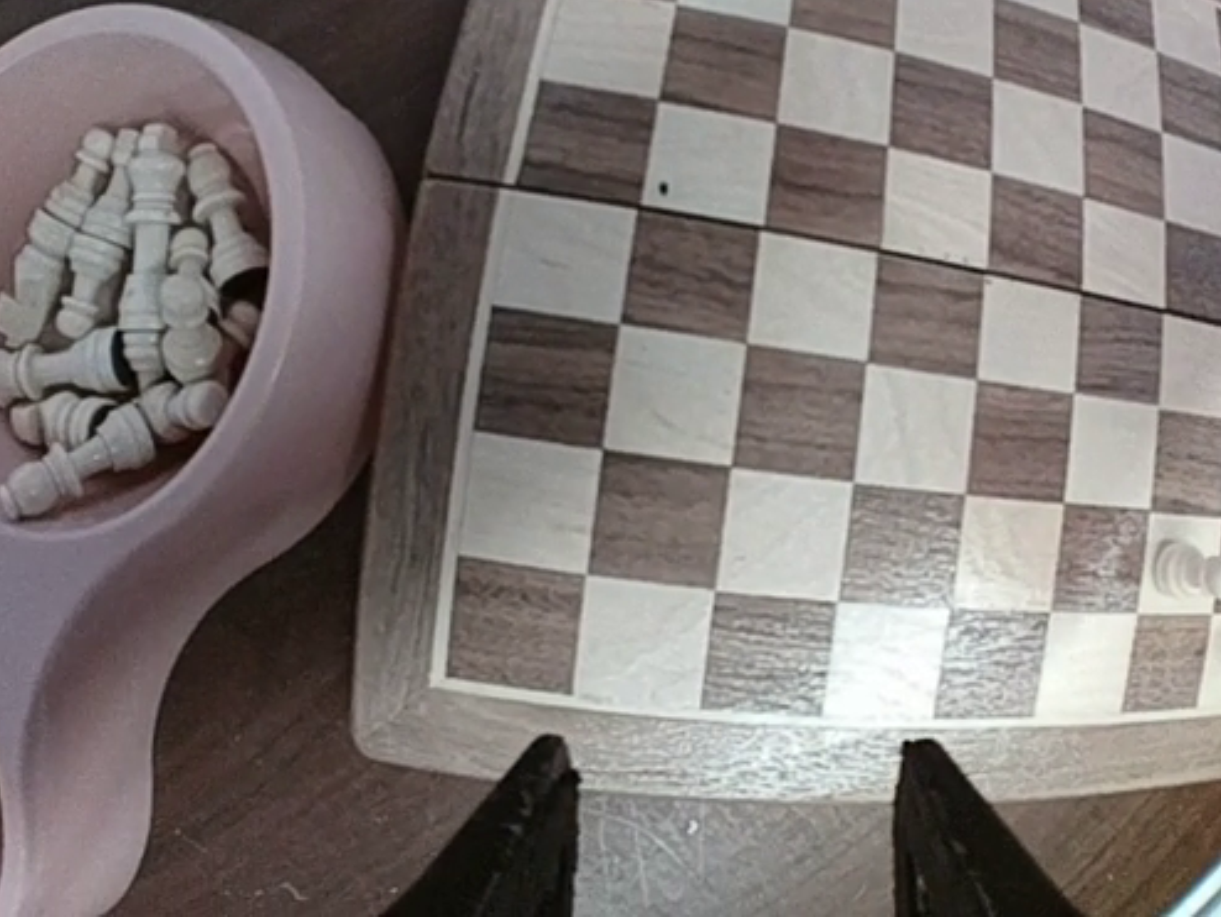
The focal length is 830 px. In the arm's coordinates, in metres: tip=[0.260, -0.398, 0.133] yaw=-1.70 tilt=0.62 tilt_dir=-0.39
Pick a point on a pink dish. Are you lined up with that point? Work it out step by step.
Pink dish: at (352, 349)
Going straight down, the gripper lands at: (662, 640)
Gap right in the picture ≈ -0.074 m
Gap up in the picture ≈ 0.066 m
Picture right, in the arm's axes = (cos(yaw), sin(yaw)) = (cos(-1.70), sin(-1.70)) = (-0.129, -0.992)
Picture up, in the arm's axes = (-sin(yaw), cos(yaw)) = (0.992, -0.129)
Move = gap right × picture right + gap up × picture up = -0.074 × (-0.129, -0.992) + 0.066 × (0.992, -0.129) = (0.075, 0.065) m
New position = tip + move = (0.260, -0.398) + (0.075, 0.065) = (0.335, -0.333) m
Distance to move = √(0.075² + 0.065²) = 0.099 m
Lined up (within 0.02 m)? 0.099 ≥ 0.02, so no
